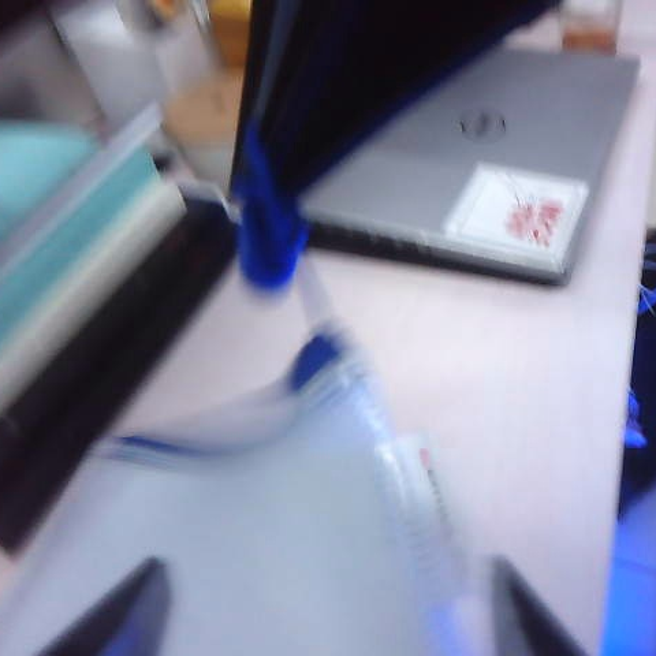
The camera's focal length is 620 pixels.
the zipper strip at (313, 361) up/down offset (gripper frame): 15.1 cm down
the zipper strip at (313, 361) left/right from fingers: 4.5 cm left
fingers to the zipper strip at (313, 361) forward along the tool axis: 30.4 cm
